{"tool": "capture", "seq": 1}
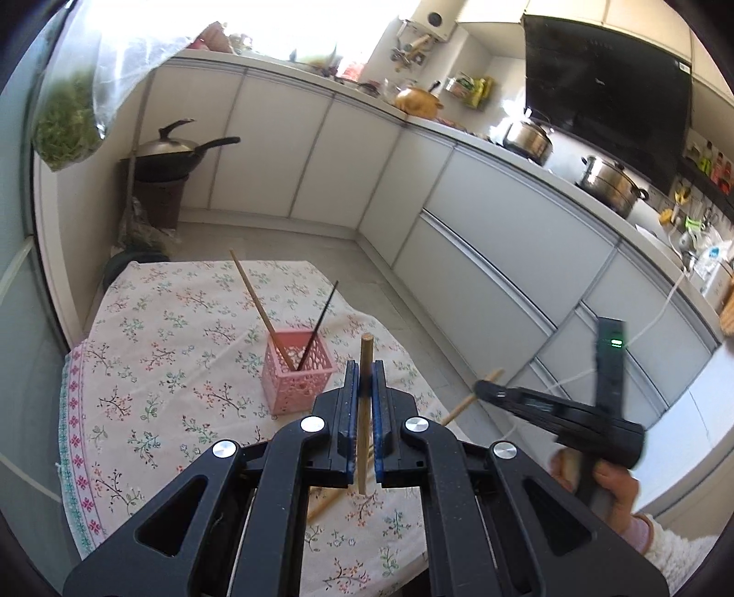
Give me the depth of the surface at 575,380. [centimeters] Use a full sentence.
The distance between the lens and the surface at 575,380 is 61 centimeters.
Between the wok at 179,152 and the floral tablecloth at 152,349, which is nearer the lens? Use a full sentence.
For the floral tablecloth at 152,349 versus the wok at 179,152, closer to the camera is the floral tablecloth.
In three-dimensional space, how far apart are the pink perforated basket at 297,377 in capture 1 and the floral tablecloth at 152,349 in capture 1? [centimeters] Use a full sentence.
The pink perforated basket at 297,377 in capture 1 and the floral tablecloth at 152,349 in capture 1 sit about 25 centimeters from each other.
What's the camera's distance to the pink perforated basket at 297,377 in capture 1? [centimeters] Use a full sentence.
The pink perforated basket at 297,377 in capture 1 appears at a camera distance of 31 centimeters.
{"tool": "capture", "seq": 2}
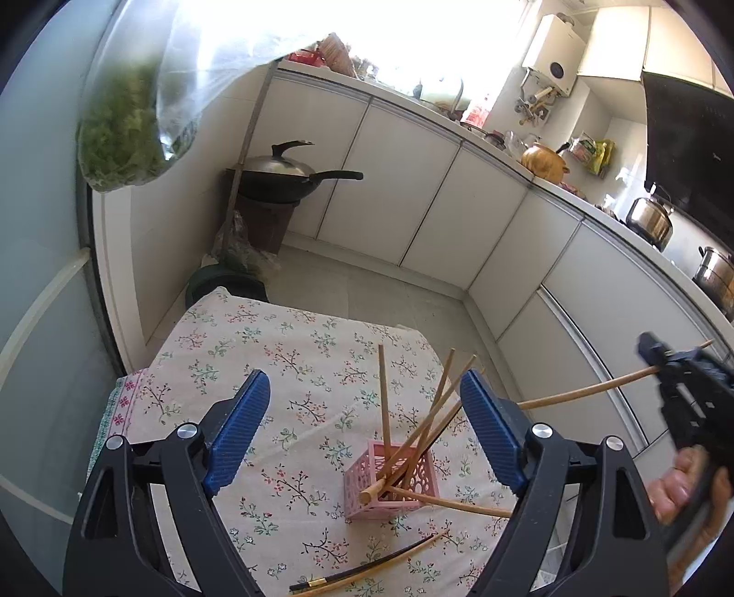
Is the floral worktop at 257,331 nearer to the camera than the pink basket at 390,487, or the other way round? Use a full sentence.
Measured from the camera, the closer of the pink basket at 390,487 and the floral worktop at 257,331 is the pink basket.
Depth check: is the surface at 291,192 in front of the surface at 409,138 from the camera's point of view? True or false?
True
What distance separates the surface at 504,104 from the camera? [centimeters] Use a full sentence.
The camera is separated from the surface at 504,104 by 128 centimeters.
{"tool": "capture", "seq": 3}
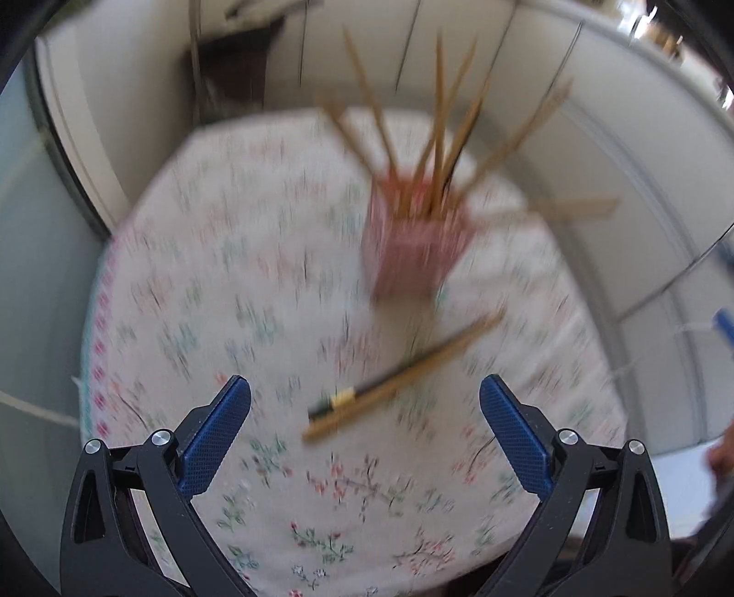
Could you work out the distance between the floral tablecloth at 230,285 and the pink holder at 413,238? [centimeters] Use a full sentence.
The vector from the floral tablecloth at 230,285 to the pink holder at 413,238 has a length of 18 centimeters.
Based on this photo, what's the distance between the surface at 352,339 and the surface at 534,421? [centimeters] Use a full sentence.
The vector from the surface at 352,339 to the surface at 534,421 has a length of 19 centimeters.
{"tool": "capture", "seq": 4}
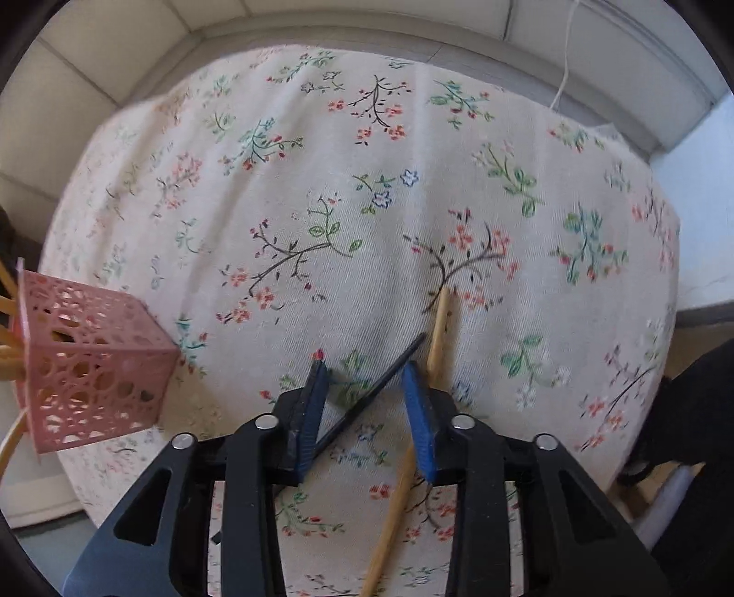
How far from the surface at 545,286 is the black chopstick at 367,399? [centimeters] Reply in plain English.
Straight-line distance, the black chopstick at 367,399 to the surface at 545,286: 10 centimeters.
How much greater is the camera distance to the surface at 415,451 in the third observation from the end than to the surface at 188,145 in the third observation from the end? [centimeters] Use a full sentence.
The extra depth of the surface at 415,451 in the third observation from the end over the surface at 188,145 in the third observation from the end is 14 centimeters.
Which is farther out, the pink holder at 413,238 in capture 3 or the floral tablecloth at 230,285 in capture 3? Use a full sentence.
Between the pink holder at 413,238 in capture 3 and the floral tablecloth at 230,285 in capture 3, the object deeper in the scene is the floral tablecloth.
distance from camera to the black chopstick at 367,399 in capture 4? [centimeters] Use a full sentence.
Along the camera's viewing axis, the black chopstick at 367,399 in capture 4 is 12 centimeters out.
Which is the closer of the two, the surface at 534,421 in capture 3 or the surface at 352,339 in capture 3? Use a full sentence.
Between the surface at 534,421 in capture 3 and the surface at 352,339 in capture 3, the one closer to the camera is the surface at 534,421 in capture 3.
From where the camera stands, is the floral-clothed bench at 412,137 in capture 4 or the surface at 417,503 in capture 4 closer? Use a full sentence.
In the depth comparison of the floral-clothed bench at 412,137 in capture 4 and the surface at 417,503 in capture 4, the closer one is the surface at 417,503 in capture 4.
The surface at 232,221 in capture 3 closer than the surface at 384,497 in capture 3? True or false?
False
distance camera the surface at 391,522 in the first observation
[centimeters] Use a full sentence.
The surface at 391,522 in the first observation is at a depth of 28 centimeters.
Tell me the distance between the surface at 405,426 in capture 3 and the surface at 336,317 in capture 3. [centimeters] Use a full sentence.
The straight-line distance between the surface at 405,426 in capture 3 and the surface at 336,317 in capture 3 is 11 centimeters.
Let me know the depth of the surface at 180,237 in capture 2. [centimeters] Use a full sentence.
Seen from the camera, the surface at 180,237 in capture 2 lies at a depth of 64 centimeters.
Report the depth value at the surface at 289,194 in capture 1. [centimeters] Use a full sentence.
Along the camera's viewing axis, the surface at 289,194 in capture 1 is 123 centimeters out.
